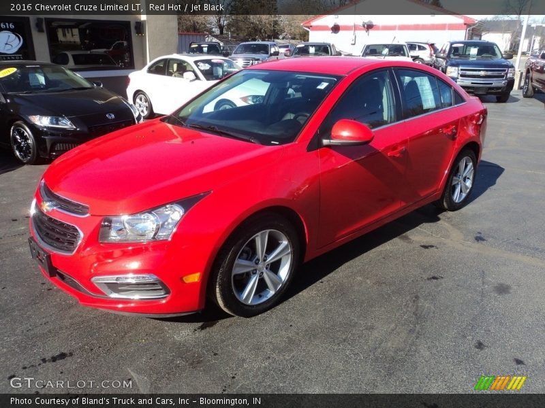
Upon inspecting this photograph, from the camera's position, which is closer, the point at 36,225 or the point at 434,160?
the point at 36,225

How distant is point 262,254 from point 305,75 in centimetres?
166

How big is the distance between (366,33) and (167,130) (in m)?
42.8

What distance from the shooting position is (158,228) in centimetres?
261

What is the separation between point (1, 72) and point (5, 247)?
447 cm

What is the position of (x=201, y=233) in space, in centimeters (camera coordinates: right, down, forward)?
(-41, 17, 264)

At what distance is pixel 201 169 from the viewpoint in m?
2.87

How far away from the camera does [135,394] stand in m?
2.48

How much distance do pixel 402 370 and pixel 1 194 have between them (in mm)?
5028

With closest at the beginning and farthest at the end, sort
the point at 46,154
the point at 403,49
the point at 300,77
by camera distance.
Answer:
the point at 300,77, the point at 46,154, the point at 403,49

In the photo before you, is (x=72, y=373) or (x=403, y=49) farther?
(x=403, y=49)

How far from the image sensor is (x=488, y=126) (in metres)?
10.6

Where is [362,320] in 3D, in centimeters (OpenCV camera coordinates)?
(61, 80, 314)

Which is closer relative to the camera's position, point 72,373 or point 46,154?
point 72,373

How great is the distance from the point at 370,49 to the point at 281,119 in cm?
1913

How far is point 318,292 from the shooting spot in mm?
3490

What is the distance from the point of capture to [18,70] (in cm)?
745

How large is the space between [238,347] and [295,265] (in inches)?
29.1

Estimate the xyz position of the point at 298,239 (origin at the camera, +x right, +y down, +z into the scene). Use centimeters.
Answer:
(18, 25, 325)

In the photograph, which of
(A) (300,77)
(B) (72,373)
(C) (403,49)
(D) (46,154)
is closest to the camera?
(B) (72,373)

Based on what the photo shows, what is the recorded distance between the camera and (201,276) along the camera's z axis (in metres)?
2.71

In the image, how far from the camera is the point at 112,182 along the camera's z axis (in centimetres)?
281

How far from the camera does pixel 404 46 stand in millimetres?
20578
